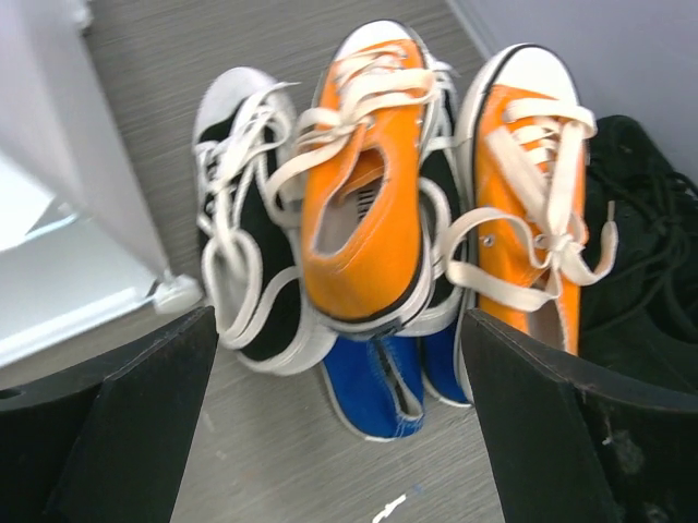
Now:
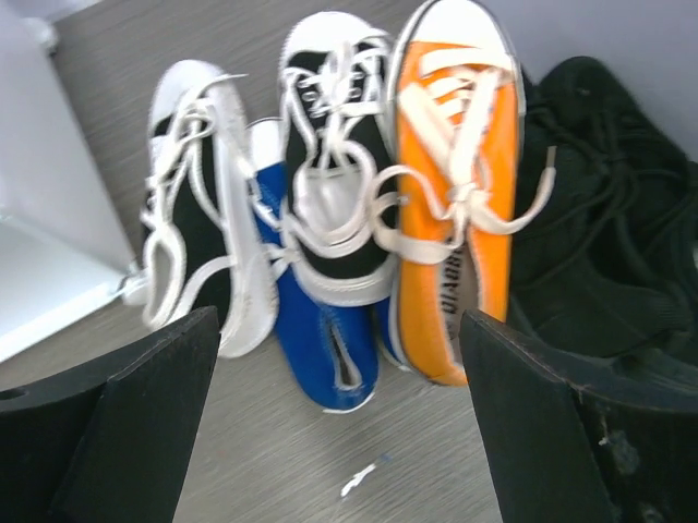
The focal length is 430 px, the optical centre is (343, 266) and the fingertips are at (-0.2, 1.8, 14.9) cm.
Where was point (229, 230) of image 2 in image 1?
[296, 241]
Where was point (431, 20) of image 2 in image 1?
[513, 65]
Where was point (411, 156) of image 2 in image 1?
[496, 198]
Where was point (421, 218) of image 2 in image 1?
[509, 262]
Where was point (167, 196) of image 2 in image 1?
[233, 202]
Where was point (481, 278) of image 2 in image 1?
[564, 326]
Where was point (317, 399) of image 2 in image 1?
[361, 426]
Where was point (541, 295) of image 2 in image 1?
[598, 343]
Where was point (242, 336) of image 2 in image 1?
[306, 352]
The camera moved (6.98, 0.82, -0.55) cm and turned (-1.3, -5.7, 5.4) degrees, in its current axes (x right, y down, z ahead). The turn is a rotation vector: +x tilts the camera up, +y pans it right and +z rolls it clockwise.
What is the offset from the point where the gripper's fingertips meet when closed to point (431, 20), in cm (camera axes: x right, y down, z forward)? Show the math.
Match in image 1: (513, 65)
Lens distortion: small
Corrected for the turn = (513, 65) rotated by (1.3, 5.7, -5.4) degrees = (545, 26)
Shift in x = 545 - 431 = 114 px
Pixels from centre = 545 - 343 = 202 px
Depth = (focal length * move right - pixels from centre * move ahead) / shift = (430 * 6.98 - 202 * (-0.55)) / 114 = (3001.4 - (-111.1)) / 114 = 3112.5 / 114 = 27.3 cm
Right of the camera: about 5.7 cm
Down from the camera: about -15.8 cm
From the fingertips = (right, down, depth) - fingertips = (5.7, -15.8, 27.3) - (-0.2, 1.8, 14.9) = (5.9, -17.6, 12.4) cm
Between the fingers? no
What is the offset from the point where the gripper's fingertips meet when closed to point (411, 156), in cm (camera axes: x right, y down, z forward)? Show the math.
Match in image 1: (496, 198)
Lens distortion: small
Corrected for the turn = (496, 198) rotated by (1.3, 5.7, -5.4) degrees = (539, 168)
Shift in x = 539 - 411 = 128 px
Pixels from centre = 539 - 343 = 196 px
Depth = (focal length * move right - pixels from centre * move ahead) / shift = (430 * 6.98 - 196 * (-0.55)) / 128 = (3001.4 - (-107.8)) / 128 = 3109.2 / 128 = 24.3 cm
Right of the camera = (x - centre x) * depth / focal length = (411 - 343) * 24.3 / 430 = 3.8 cm
Down from the camera = (y - centre y) * depth / focal length = (156 - 266) * 24.3 / 430 = -6.2 cm
From the fingertips = (right, down, depth) - fingertips = (3.8, -6.2, 24.3) - (-0.2, 1.8, 14.9) = (4.0, -8.0, 9.4) cm
Between the fingers? no
